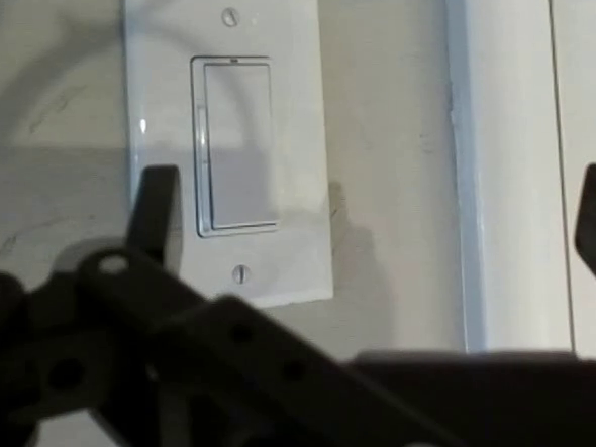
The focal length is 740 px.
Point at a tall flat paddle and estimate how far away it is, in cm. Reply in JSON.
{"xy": [238, 144], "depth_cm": 27.7}
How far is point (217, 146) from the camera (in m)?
0.274
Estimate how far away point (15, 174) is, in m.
0.252
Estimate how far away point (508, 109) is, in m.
0.336
